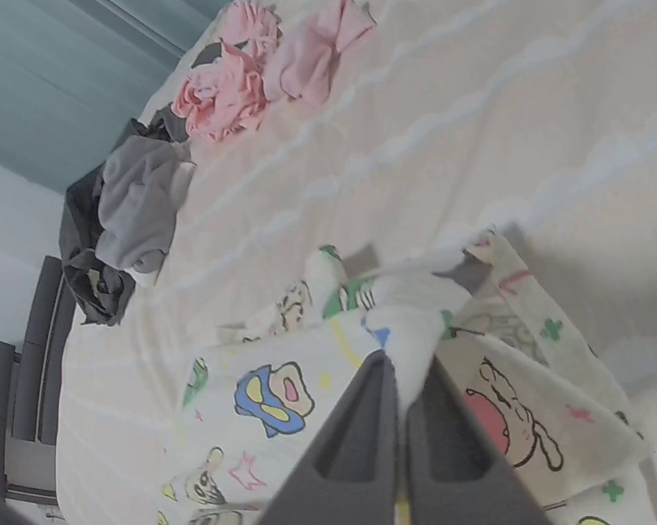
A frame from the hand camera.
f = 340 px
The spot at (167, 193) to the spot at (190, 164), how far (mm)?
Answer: Approximately 58 millimetres.
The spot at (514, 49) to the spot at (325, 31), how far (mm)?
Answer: Approximately 202 millimetres.
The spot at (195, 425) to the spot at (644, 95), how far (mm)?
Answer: Approximately 288 millimetres.
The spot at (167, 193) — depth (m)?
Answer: The camera is 0.475 metres from the spot at (167, 193).
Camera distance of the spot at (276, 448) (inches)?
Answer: Approximately 5.8 inches.
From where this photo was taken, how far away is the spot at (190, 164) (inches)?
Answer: The camera is 19.5 inches from the spot at (190, 164).
